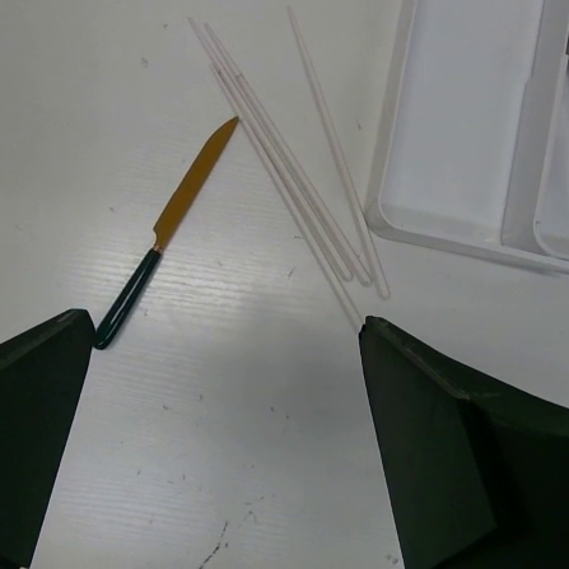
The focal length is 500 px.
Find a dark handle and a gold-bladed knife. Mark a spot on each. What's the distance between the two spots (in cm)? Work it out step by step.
Dark handle: at (117, 315), depth ≈ 35.6 cm
Gold-bladed knife: at (180, 203), depth ≈ 37.0 cm
Gap in the image plane ≈ 9.2 cm
Depth gap = 37.0 − 35.6 = 1.4 cm
Straight-line distance = √(gap in the image plane² + depth gap²) = √(9.2² + 1.4²) = 9.3 cm
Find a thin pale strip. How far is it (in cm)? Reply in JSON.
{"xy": [368, 247], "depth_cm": 36.1}
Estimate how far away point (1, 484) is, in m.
0.098
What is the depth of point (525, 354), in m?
0.354
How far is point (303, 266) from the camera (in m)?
0.364
